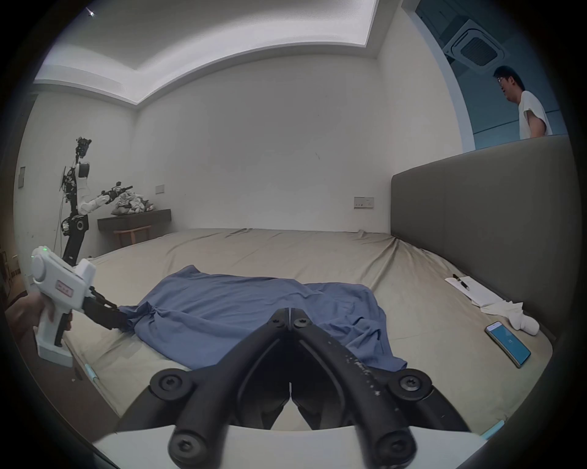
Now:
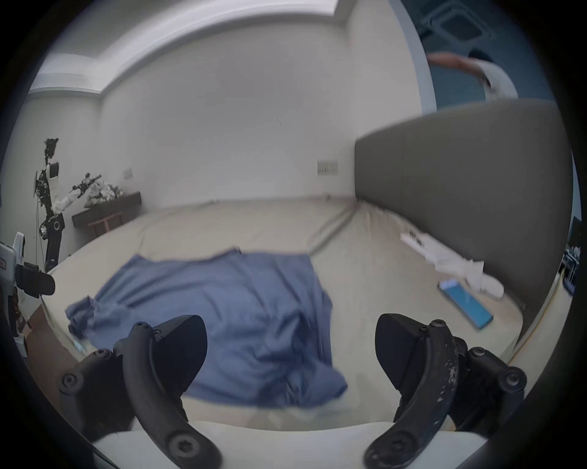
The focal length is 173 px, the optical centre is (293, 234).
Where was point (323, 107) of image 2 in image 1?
[361, 140]
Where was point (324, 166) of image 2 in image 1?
[361, 202]
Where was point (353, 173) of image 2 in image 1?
[389, 209]
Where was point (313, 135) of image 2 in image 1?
[351, 169]
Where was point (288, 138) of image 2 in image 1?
[326, 171]
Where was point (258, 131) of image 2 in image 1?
[296, 162]
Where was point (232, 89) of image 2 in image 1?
[271, 117]
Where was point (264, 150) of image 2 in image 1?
[302, 182]
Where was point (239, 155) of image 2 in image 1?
[277, 184]
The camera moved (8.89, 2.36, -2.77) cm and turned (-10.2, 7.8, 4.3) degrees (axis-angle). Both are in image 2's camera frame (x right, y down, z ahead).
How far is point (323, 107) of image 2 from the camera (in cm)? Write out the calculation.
Same point in image 1: (361, 140)
Lens distortion: too large to triangulate
Depth by eye: about 119.4 cm
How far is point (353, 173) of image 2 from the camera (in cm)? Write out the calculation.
Same point in image 1: (389, 209)
Lens distortion: too large to triangulate
Depth by eye: about 141.2 cm
